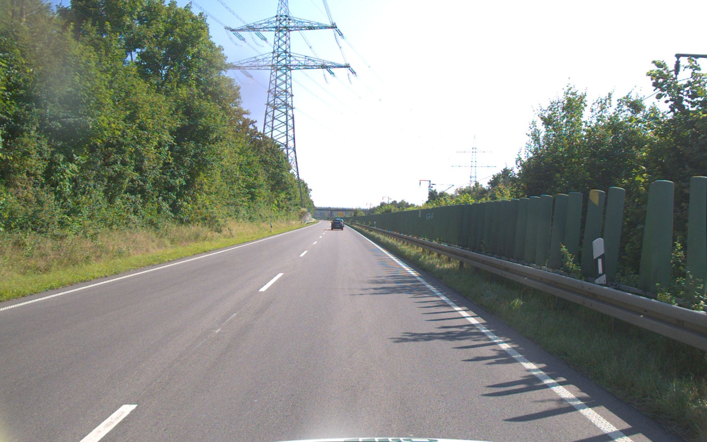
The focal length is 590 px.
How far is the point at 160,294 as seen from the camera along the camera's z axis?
38.7 feet

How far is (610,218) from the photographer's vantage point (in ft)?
26.0

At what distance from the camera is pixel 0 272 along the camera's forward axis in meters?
14.0

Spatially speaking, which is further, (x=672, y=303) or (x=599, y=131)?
(x=599, y=131)

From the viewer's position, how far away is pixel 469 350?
23.3ft

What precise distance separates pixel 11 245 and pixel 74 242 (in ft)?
5.51

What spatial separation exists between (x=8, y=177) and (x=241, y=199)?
39476mm

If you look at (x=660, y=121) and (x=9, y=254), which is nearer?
(x=660, y=121)

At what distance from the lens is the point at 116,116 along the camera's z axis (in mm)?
22069

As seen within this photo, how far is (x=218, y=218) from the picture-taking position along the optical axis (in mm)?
42071

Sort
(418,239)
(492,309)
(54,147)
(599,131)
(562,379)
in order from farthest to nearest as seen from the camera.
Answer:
(418,239) > (54,147) > (599,131) > (492,309) > (562,379)

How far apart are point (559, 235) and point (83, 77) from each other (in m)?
18.3

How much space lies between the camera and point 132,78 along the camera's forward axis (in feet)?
92.2

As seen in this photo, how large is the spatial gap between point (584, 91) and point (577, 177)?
343 cm

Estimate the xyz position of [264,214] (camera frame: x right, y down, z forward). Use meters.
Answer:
(-11.61, -0.38, 72.81)

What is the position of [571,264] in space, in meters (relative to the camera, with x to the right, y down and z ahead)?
(3.20, 0.68, 8.97)

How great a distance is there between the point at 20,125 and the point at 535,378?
57.4ft

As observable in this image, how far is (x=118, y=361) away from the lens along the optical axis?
6338mm

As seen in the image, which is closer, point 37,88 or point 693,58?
point 693,58

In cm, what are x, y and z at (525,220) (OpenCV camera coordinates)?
(332, 6, 1187)

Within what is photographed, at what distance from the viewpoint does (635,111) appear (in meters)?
13.6

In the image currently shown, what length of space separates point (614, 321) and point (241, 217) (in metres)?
53.3

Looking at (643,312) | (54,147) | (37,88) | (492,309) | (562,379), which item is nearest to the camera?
(562,379)
